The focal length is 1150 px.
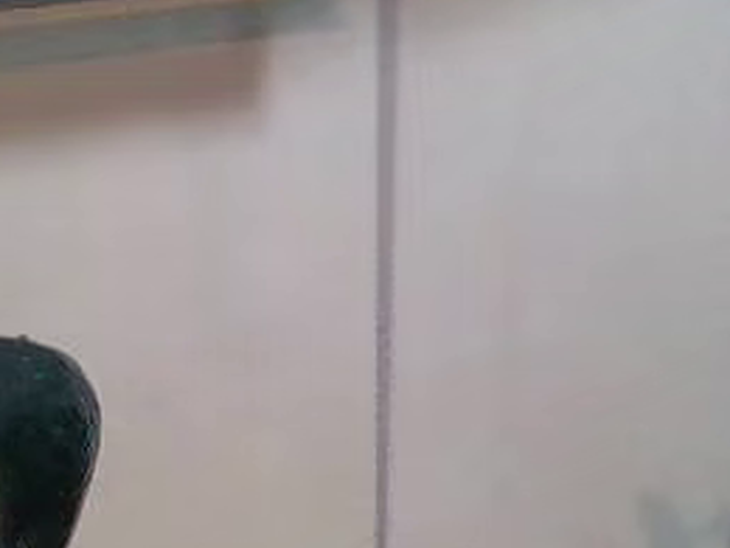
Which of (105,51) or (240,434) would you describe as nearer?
(105,51)

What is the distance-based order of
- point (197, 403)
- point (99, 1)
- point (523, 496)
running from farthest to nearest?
point (523, 496) → point (197, 403) → point (99, 1)

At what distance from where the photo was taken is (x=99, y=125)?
44.8 centimetres

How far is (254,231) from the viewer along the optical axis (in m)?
0.500

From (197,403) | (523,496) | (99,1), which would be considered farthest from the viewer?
(523,496)

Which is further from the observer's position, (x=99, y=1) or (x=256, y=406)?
(x=256, y=406)

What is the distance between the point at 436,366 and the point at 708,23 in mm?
206

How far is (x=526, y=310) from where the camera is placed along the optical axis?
57.7 cm

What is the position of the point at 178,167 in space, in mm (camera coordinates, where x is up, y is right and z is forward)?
(43, -76, 470)

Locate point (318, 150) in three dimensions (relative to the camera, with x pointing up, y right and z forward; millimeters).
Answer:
(52, -20, 488)

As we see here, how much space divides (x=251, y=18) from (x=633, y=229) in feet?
0.748

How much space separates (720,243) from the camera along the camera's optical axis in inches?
23.39

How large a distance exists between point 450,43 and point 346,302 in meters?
0.129

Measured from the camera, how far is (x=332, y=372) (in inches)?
21.97

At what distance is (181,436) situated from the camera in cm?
54.7

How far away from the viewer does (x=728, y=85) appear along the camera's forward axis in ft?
1.774

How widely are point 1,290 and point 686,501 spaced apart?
0.441m

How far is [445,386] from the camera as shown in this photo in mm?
587

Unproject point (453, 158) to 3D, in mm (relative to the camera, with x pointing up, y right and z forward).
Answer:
(51, 39, 514)

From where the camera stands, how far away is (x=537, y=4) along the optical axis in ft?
1.596

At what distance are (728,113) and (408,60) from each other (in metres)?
0.170

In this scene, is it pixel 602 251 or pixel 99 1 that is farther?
pixel 602 251

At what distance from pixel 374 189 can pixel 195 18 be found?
0.115m
